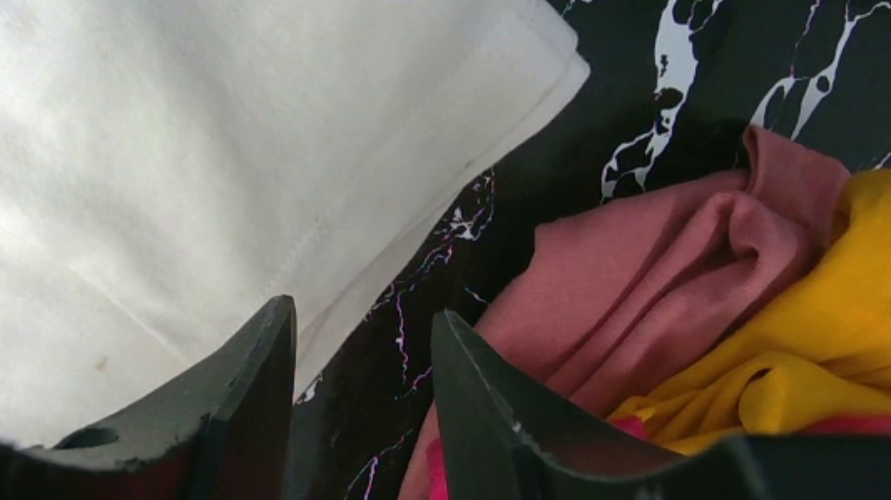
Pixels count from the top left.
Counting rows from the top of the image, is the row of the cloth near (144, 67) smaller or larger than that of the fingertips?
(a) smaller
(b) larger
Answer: (a) smaller
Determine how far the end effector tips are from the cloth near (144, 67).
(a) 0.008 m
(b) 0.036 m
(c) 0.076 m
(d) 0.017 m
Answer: (c) 0.076 m
